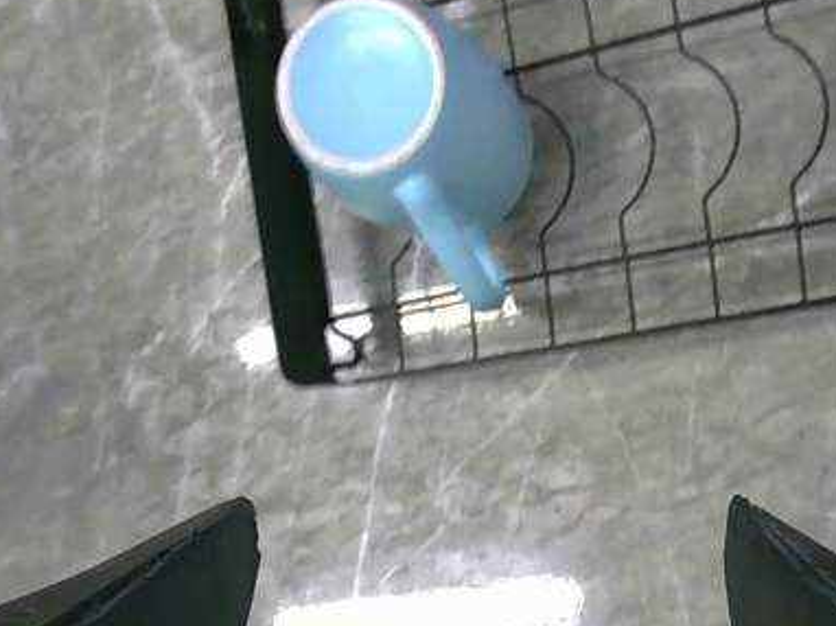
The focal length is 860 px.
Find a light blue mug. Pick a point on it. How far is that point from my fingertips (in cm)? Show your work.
Where the fingertips would meet: at (484, 524), depth ≈ 14.9 cm
Light blue mug: at (403, 117), depth ≈ 27.8 cm
Forward = object depth − fingertip depth = 27.8 − 14.9 = 12.9 cm
Right of the fingertips ≈ -3.1 cm
Down from the fingertips ≈ -11.6 cm
Distance = √(forward² + right² + down²) = √(12.9² + (-3.1)² + (-11.6)²) = 17.6 cm
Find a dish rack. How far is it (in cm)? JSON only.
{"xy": [769, 88], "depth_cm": 37.0}
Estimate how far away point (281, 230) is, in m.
0.363
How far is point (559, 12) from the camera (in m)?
0.386
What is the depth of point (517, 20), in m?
0.391
